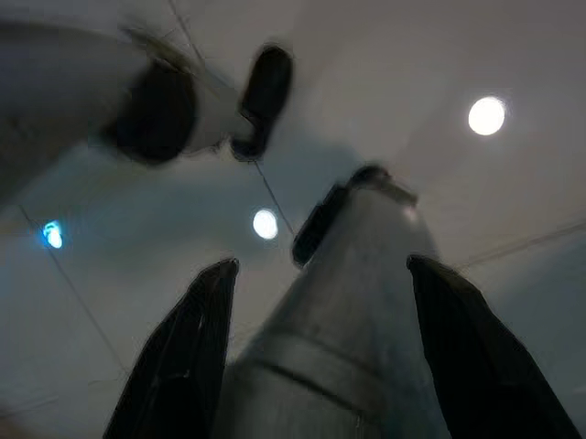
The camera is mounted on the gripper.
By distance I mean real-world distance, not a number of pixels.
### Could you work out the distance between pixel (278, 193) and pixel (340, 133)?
14.3 centimetres

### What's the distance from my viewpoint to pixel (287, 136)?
60.0 centimetres

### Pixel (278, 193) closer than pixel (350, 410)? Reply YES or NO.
NO

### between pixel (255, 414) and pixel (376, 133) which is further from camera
pixel (376, 133)

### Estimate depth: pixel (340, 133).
58.3 centimetres

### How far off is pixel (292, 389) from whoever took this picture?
9.7 centimetres

